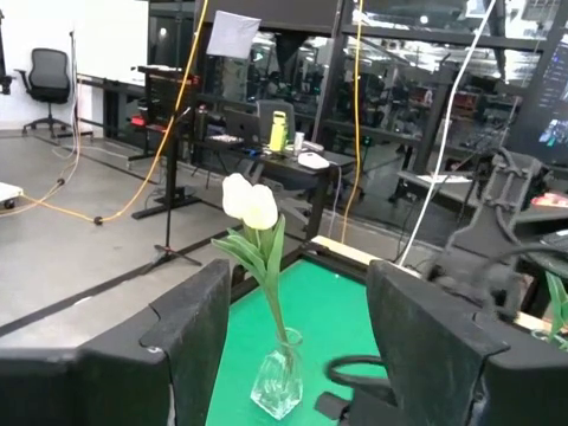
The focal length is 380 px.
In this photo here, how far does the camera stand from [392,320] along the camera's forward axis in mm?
86

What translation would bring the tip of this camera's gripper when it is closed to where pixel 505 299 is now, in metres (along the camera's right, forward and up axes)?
(0.200, 0.252, -0.060)

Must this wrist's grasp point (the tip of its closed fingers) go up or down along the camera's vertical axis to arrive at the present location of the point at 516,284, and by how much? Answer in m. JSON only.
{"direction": "down", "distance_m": 0.048}

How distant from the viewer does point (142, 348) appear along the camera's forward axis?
59mm

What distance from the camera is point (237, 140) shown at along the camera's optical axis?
2632 mm

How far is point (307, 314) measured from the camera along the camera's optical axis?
29.24 inches

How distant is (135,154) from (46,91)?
4.232ft

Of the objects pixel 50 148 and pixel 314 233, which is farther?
pixel 50 148

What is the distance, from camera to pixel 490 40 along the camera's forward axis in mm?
3163

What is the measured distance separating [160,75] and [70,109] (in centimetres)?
294.0

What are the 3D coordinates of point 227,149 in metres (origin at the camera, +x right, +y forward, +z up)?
(-0.372, 2.500, 0.414)

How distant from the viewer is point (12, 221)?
8.892 feet

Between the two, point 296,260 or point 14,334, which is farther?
point 14,334

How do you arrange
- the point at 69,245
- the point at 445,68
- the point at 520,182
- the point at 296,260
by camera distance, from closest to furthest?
the point at 520,182
the point at 296,260
the point at 445,68
the point at 69,245

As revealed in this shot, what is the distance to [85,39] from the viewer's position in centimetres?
441.5

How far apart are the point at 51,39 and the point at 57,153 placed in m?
1.338

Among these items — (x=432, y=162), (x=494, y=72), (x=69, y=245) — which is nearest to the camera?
(x=432, y=162)

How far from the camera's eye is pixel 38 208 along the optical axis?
296.3 centimetres

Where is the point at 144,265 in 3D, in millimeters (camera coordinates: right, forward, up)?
(-920, 2473, -347)

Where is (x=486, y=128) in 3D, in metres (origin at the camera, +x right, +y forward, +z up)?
(1.706, 3.346, 0.714)

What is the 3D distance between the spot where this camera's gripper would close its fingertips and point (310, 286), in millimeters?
747

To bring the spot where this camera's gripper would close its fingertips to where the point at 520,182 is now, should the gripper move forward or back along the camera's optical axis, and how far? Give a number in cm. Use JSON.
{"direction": "forward", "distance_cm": 35.1}

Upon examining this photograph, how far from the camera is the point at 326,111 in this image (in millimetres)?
3696

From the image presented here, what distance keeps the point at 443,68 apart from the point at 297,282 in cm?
95.4

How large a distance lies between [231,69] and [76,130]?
8.228 ft

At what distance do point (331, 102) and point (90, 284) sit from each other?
2.639 meters

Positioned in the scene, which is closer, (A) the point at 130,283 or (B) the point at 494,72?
(A) the point at 130,283
